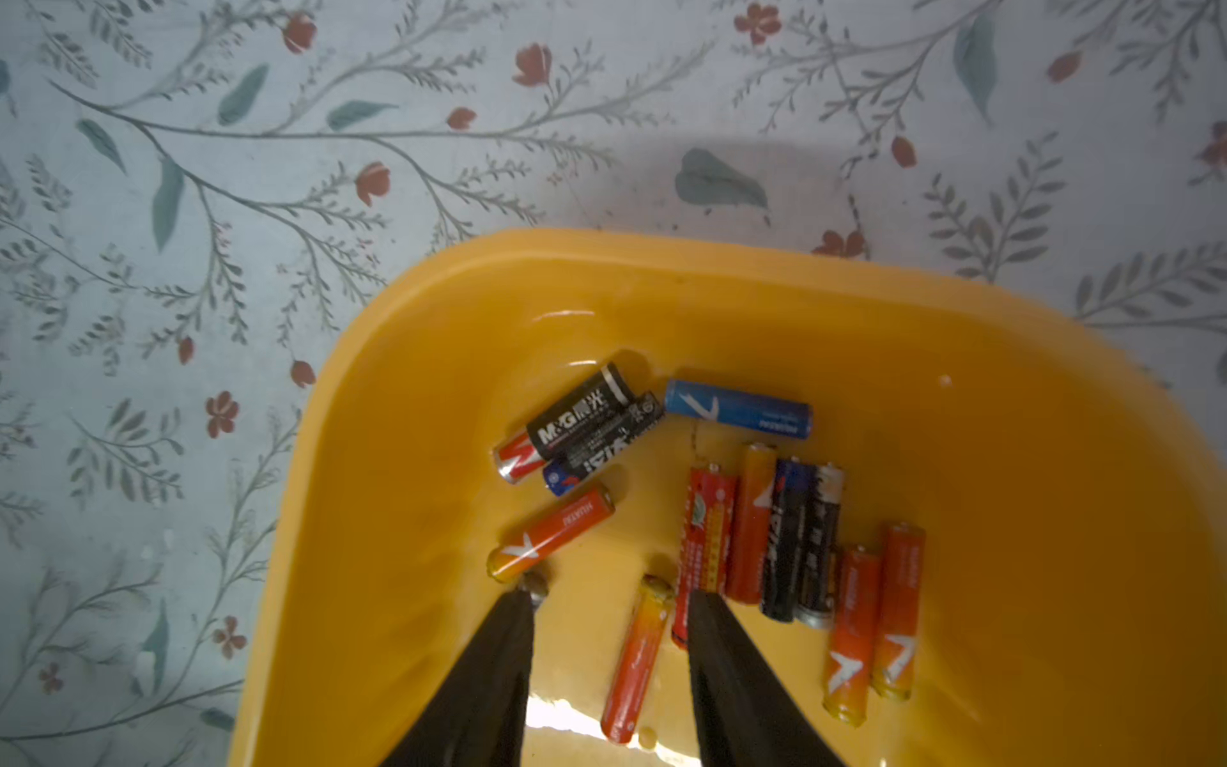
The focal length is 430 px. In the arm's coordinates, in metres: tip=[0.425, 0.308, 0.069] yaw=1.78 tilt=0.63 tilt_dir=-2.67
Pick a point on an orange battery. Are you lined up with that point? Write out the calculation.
Orange battery: pixel (905, 536)
Going straight down, the gripper lands at: (636, 561)
Gap right in the picture ≈ 0.077 m
Gap up in the picture ≈ 0.013 m
Picture right, in the arm's axes = (cos(yaw), sin(yaw)) = (cos(1.78), sin(1.78)) = (-0.208, 0.978)
Picture up, in the arm's axes = (-sin(yaw), cos(yaw)) = (-0.978, -0.208)
Move = gap right * picture right + gap up * picture up = 0.077 * (-0.208, 0.978) + 0.013 * (-0.978, -0.208) = (-0.029, 0.073) m
Goal = tip + move = (0.425, 0.308) + (-0.029, 0.073) = (0.396, 0.381) m
Length of the move = sqrt((-0.029)^2 + 0.073^2) = 0.079 m
Lined up (within 0.02 m)? 0.079 >= 0.02, so no
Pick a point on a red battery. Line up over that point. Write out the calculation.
Red battery: pixel (713, 488)
Going straight down, the gripper lands at: (636, 561)
Gap right in the picture ≈ 0.025 m
Gap up in the picture ≈ 0.024 m
Picture right, in the arm's axes = (cos(yaw), sin(yaw)) = (cos(1.78), sin(1.78)) = (-0.208, 0.978)
Picture up, in the arm's axes = (-sin(yaw), cos(yaw)) = (-0.978, -0.208)
Move = gap right * picture right + gap up * picture up = 0.025 * (-0.208, 0.978) + 0.024 * (-0.978, -0.208) = (-0.029, 0.019) m
Goal = tip + move = (0.425, 0.308) + (-0.029, 0.019) = (0.396, 0.327) m
Length of the move = sqrt((-0.029)^2 + 0.019^2) = 0.035 m
Lined up before moving (within 0.02 m)? 0.035 >= 0.02, so no
